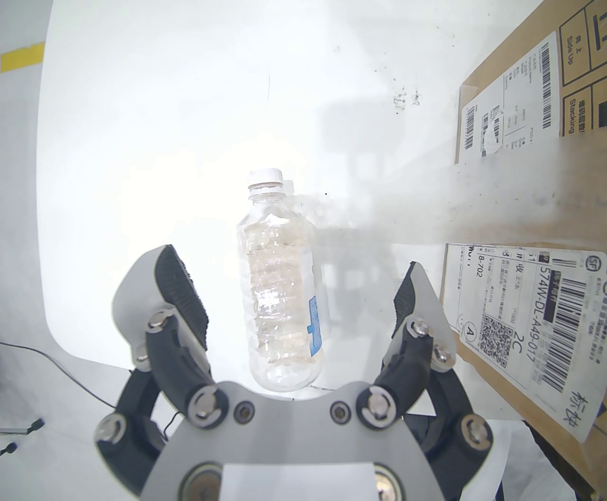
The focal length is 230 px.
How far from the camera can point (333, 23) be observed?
19.6cm

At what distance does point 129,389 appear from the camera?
0.074m

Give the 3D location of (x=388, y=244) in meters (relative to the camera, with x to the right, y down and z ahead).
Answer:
(0.090, -0.008, 0.218)

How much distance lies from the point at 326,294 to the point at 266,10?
281 millimetres

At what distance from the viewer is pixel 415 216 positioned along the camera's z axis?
8.35 inches

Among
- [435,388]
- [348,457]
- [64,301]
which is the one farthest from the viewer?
[64,301]

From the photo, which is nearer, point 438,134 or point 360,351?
point 438,134

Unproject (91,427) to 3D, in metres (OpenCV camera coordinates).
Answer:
(-1.056, 0.904, 1.061)

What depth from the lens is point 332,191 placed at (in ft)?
0.713

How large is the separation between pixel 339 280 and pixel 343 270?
10mm

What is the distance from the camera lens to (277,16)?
0.656 ft

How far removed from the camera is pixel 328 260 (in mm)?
227

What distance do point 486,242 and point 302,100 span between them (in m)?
0.198

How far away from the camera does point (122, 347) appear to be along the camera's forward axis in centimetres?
26.8

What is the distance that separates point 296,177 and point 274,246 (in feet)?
0.277

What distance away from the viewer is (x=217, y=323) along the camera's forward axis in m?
0.249

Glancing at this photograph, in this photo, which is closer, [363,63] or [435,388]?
[435,388]
